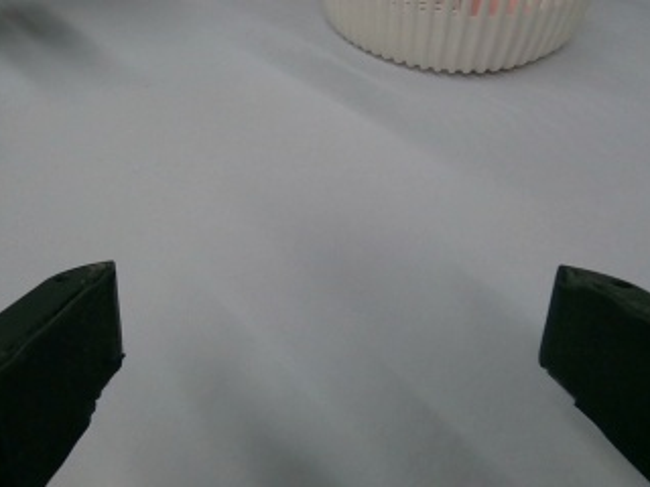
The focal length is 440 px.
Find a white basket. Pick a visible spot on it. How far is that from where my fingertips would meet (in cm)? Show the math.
Where the fingertips would meet: pixel (320, 269), depth ≈ 11.2 cm
White basket: pixel (468, 35), depth ≈ 20.9 cm
Forward = object depth − fingertip depth = 20.9 − 11.2 = 9.7 cm
Right of the fingertips ≈ 7.8 cm
Down from the fingertips ≈ -10.6 cm
Total distance = √(forward² + right² + down²) = √(9.7² + 7.8² + (-10.6)²) = 16.3 cm
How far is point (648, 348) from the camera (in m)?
0.06
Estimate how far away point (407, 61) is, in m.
0.23
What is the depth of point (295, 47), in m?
0.26
